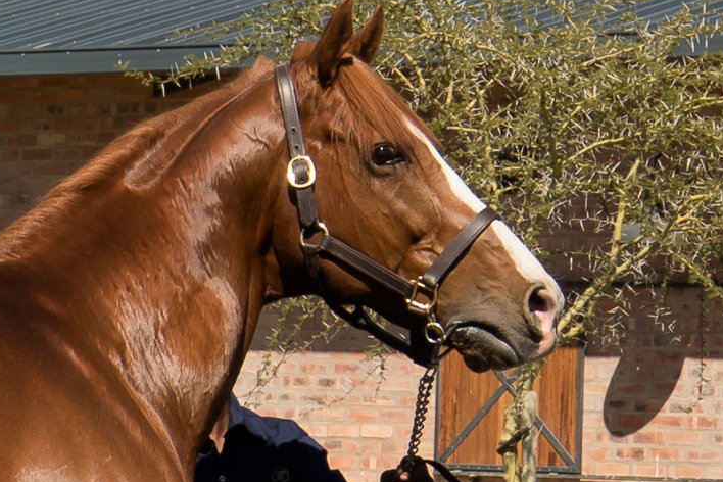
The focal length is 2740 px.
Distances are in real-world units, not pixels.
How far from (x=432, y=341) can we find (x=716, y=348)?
12.2 m

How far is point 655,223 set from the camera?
43.1 ft

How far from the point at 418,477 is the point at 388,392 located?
1196cm

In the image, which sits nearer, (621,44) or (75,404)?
(75,404)

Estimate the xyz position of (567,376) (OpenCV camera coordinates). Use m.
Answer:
(1.38, 0.91, 18.44)

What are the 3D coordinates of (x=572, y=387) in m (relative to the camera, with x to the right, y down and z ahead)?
(1.41, 0.98, 18.39)

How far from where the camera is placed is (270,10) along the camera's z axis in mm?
14101

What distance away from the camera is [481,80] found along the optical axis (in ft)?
46.0

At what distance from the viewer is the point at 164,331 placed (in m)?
5.72

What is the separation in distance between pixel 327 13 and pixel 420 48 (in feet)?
1.84

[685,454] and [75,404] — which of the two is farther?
[685,454]

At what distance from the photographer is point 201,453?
7.46 meters

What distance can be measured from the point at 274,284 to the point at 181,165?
404 mm

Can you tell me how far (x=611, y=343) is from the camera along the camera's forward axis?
59.5 feet

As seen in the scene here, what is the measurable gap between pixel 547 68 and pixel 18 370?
7.57 metres

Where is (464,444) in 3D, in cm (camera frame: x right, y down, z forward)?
(70, 139, 1878)

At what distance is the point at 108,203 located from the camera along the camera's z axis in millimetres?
5849

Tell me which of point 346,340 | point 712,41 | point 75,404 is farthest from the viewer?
point 346,340

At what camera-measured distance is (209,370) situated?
19.0 ft

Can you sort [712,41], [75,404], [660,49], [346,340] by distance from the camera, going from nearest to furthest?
1. [75,404]
2. [660,49]
3. [712,41]
4. [346,340]

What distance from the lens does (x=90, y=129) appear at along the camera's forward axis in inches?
792

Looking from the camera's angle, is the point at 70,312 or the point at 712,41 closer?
the point at 70,312

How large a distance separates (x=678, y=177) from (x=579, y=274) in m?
5.39
